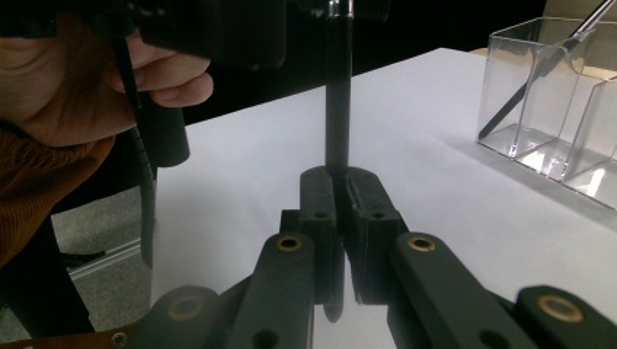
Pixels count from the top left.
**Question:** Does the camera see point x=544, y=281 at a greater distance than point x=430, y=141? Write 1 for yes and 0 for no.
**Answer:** 0

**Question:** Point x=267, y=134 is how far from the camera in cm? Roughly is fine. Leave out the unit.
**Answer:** 40

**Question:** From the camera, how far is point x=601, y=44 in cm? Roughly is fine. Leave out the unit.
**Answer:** 23

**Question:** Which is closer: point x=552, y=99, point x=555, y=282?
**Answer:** point x=555, y=282

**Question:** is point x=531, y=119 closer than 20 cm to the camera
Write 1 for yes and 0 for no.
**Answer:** 0

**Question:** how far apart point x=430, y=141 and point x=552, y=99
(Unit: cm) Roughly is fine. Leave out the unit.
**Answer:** 11

